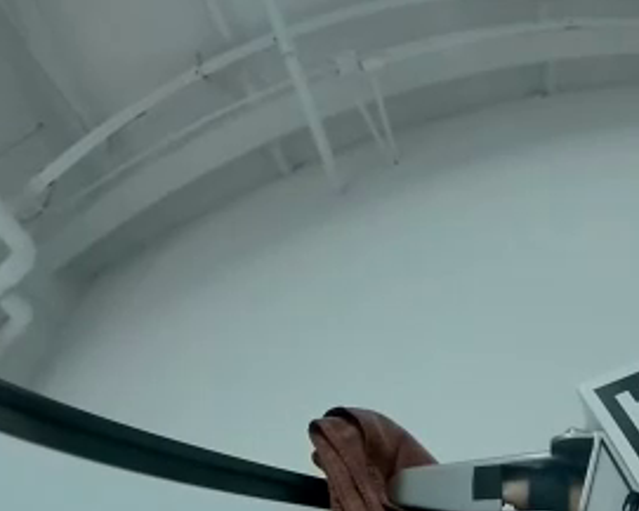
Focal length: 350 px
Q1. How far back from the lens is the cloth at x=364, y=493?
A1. The camera is 17.8 centimeters from the cloth at x=364, y=493.

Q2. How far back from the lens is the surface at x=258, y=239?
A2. The camera is 138.8 centimeters from the surface at x=258, y=239.

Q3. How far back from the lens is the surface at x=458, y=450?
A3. The camera is 47.7 centimeters from the surface at x=458, y=450.

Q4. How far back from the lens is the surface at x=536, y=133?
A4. The camera is 135.9 centimeters from the surface at x=536, y=133.

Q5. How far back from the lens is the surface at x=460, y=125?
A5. The camera is 165.1 centimeters from the surface at x=460, y=125.

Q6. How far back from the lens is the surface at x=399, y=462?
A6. The camera is 20.5 centimeters from the surface at x=399, y=462.

